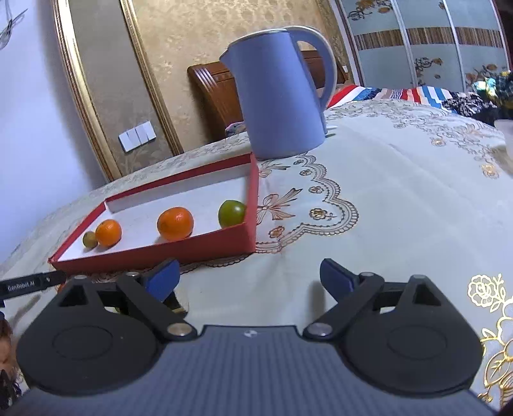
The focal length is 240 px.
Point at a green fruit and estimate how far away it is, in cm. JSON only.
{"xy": [232, 211], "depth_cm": 23.2}
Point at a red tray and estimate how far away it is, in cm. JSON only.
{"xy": [200, 189], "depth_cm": 37.6}
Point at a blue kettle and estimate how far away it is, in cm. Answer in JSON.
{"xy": [282, 107], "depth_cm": 37.8}
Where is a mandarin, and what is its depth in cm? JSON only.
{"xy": [175, 223], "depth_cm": 25.5}
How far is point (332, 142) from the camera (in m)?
0.401
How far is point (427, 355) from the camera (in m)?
0.037
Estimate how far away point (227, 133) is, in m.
1.192
